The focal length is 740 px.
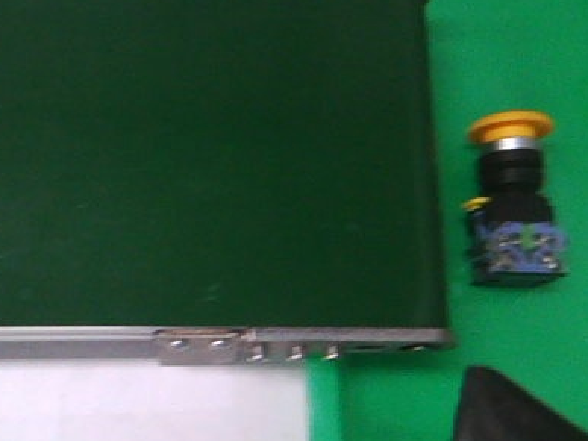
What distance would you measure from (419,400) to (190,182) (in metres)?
0.146

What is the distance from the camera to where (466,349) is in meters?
0.355

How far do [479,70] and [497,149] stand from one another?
2.50 inches

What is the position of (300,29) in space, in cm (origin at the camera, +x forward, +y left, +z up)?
(31.7, -0.3, 8.0)

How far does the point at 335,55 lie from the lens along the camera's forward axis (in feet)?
1.037

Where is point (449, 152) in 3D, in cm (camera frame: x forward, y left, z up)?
(38.7, -7.7, 3.4)

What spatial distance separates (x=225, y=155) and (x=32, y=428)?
146 mm

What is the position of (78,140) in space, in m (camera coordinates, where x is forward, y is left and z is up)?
(0.287, 0.085, 0.032)

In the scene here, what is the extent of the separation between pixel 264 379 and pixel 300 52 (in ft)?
0.475

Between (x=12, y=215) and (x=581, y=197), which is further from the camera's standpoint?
(x=581, y=197)

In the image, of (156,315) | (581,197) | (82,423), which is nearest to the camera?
(156,315)

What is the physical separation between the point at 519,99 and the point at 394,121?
0.392ft

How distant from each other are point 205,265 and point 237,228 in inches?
0.77

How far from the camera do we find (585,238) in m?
0.382

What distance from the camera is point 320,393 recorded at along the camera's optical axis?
1.010 ft

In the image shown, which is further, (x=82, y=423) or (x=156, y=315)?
(x=82, y=423)

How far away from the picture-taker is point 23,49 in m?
0.295

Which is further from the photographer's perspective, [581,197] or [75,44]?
[581,197]

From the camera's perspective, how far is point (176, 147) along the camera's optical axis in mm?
293

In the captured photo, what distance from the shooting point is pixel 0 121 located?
0.934 ft

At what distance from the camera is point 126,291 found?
0.892ft

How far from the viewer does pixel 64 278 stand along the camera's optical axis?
270 mm

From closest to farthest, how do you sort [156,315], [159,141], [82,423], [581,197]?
[156,315] < [159,141] < [82,423] < [581,197]
